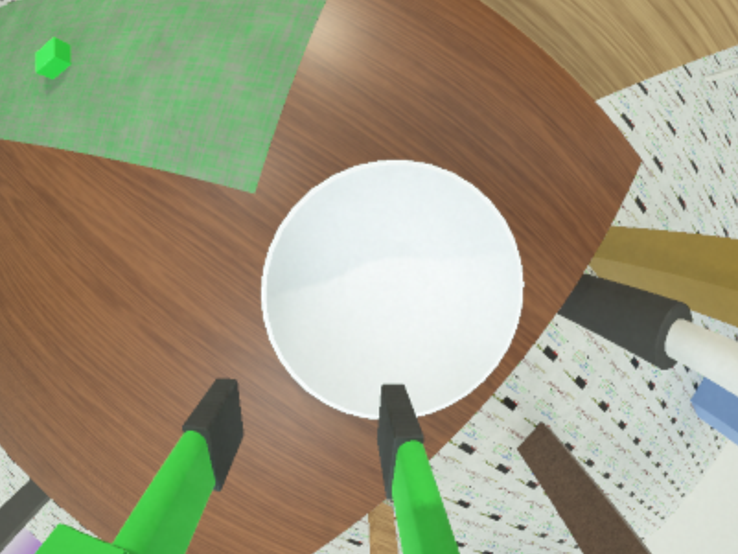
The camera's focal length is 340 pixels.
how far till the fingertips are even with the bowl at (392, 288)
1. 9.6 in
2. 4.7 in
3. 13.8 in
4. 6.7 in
4. 6.7 in
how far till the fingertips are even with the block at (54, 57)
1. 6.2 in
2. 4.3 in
1. 6.2 in
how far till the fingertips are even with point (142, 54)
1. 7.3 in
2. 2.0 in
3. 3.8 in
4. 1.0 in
1. 7.3 in
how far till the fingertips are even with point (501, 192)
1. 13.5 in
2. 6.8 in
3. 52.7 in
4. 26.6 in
2. 6.8 in
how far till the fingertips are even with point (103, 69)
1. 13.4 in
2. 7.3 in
2. 7.3 in
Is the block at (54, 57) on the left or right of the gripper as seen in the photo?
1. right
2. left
2. left
